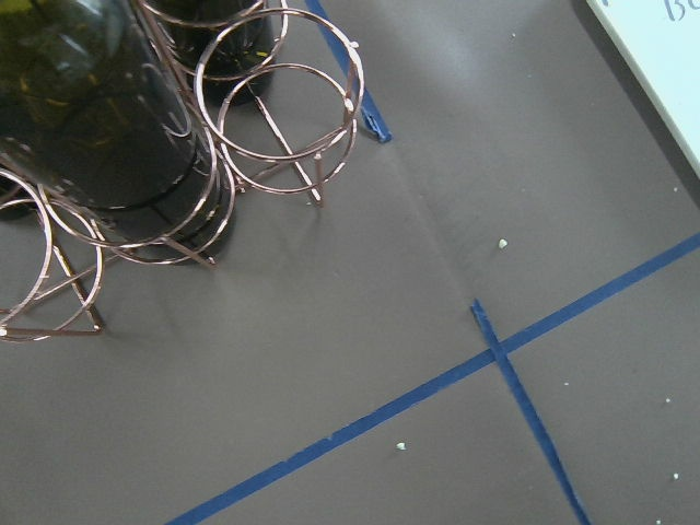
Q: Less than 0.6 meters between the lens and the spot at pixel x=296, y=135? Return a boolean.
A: true
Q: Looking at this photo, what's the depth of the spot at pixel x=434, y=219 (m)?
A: 0.379 meters
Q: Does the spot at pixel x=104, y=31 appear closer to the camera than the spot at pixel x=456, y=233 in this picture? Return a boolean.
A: true
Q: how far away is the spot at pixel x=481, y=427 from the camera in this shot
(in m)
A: 0.359 meters
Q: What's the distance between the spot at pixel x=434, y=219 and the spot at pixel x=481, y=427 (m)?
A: 0.153 meters
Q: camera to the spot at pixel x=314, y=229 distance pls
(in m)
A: 0.373 meters
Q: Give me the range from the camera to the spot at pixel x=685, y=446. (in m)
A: 0.367 meters
